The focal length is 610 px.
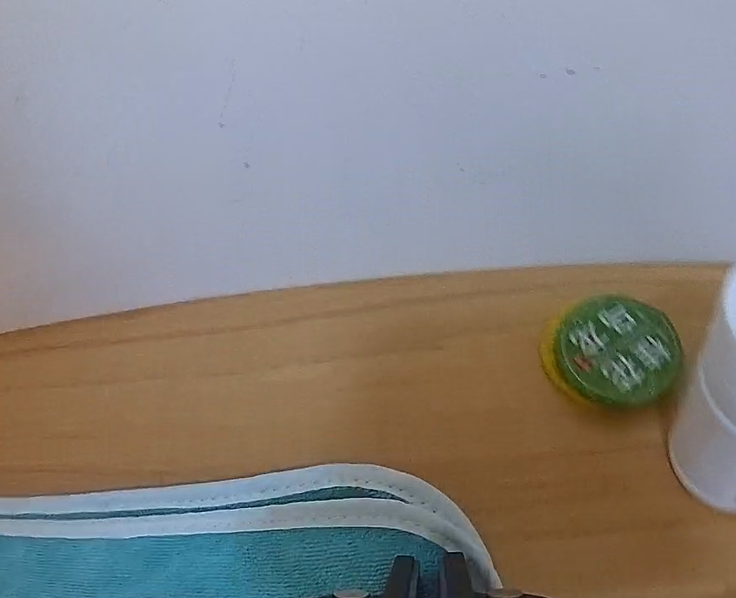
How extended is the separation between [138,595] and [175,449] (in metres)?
0.055

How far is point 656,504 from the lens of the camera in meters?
0.167

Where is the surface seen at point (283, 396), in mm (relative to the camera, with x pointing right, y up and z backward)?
(-30, -34, -218)

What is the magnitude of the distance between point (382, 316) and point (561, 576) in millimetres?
113

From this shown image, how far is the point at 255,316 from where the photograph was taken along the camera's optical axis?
0.243 meters

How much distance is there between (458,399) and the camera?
20.3cm

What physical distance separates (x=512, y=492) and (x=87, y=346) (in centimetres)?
19.0

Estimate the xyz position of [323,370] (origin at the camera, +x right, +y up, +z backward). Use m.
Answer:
(-0.016, -0.025, -0.221)

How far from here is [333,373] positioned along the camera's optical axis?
0.719 ft

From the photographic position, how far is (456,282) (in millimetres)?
235

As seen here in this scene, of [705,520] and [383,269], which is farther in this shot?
[383,269]

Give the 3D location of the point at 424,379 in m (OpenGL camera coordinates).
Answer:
(0.019, -0.027, -0.210)

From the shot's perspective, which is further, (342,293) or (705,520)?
(342,293)

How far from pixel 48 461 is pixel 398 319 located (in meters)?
0.153

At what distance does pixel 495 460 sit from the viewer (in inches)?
7.35

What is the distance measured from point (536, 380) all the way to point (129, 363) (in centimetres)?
16.1

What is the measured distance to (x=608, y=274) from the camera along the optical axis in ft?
0.739

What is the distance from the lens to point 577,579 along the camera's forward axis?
158 millimetres

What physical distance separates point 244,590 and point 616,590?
0.371ft

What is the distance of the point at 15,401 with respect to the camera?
0.247 meters

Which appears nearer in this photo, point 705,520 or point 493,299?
point 705,520
